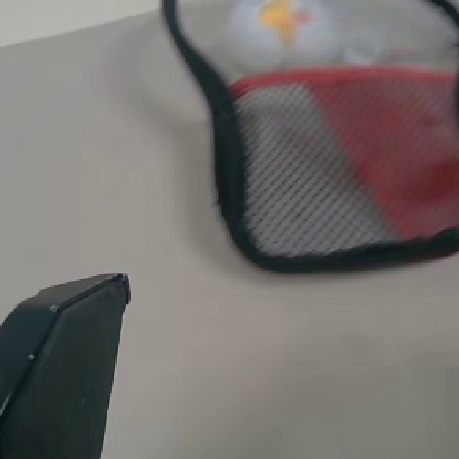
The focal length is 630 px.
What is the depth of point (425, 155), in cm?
26.3
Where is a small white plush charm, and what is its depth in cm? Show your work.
Position in the image: (278, 30)
Endpoints: (227, 34), (333, 22)
Size in pixels = sqrt((333 - 227)^2 + (34 - 22)^2) = 107 px
Actual size ≈ 5.8 cm
Distance from the camera = focal length * actual size / size in pixels = 630 * 5.8 / 107 = 34.1 cm
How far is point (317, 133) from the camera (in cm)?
27.8
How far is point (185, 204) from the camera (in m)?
0.265
